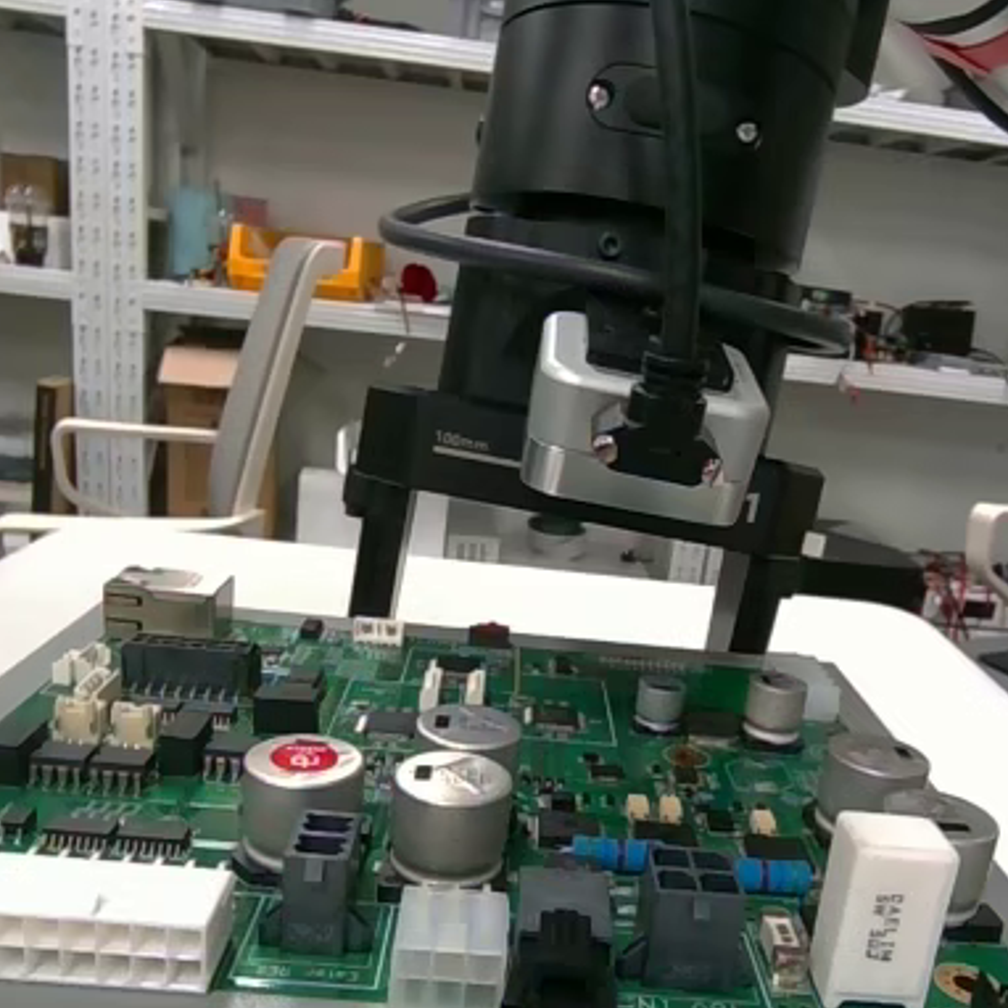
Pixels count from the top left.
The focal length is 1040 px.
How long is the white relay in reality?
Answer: around 25 millimeters
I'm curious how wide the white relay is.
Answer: That'd be about 16 millimeters.
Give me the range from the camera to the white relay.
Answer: Its depth is about 134 millimeters.
